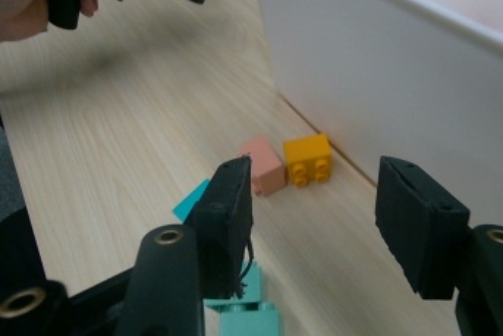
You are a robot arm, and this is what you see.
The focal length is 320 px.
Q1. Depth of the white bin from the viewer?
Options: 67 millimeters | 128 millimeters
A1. 128 millimeters

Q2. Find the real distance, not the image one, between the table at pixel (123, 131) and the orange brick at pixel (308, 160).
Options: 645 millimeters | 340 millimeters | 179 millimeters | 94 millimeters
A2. 179 millimeters

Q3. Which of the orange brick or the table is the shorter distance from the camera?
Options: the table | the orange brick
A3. the orange brick

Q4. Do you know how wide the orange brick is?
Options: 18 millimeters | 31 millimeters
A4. 31 millimeters

